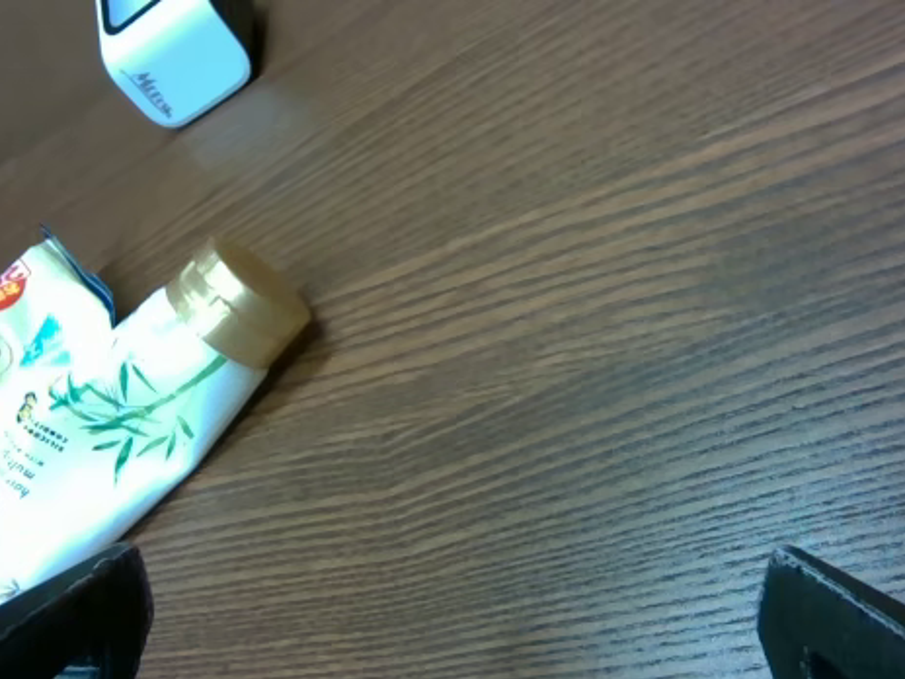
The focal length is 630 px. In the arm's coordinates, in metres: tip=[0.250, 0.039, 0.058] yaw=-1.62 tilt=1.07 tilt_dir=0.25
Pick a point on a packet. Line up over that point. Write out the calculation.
Packet: at (16, 332)
Where the gripper would land: (596, 641)
Offset right in the image: about -0.276 m
Offset up in the image: about 0.156 m
Image right, in the arm's axes = (cos(yaw), sin(yaw)) = (cos(-1.62), sin(-1.62)) = (-0.049, -0.999)
Image up, in the arm's axes = (-sin(yaw), cos(yaw)) = (0.999, -0.049)
Move = offset right * image right + offset up * image up = -0.276 * (-0.049, -0.999) + 0.156 * (0.999, -0.049) = (0.169, 0.268) m
New position = tip + move = (0.250, 0.039) + (0.169, 0.268) = (0.419, 0.307) m
Distance to move = sqrt(0.169^2 + 0.268^2) = 0.317 m
Already lined up (within 0.02 m)? 0.317 >= 0.02, so no
